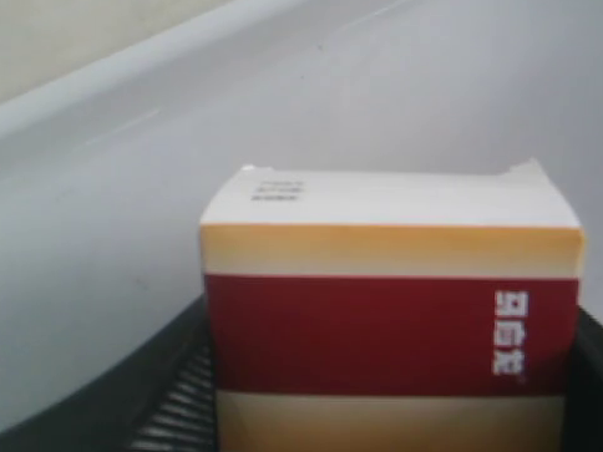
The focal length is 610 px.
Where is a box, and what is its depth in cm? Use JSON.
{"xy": [394, 313], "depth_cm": 9.1}
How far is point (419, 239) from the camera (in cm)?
8.8
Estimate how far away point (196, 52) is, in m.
0.152
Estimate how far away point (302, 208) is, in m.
0.094
